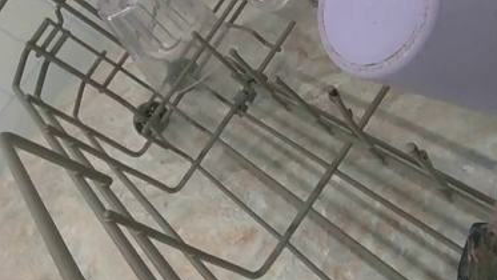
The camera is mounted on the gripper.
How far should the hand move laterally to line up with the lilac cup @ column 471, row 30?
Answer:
right: 10.4 centimeters
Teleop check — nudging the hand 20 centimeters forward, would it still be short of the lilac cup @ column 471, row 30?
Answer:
no
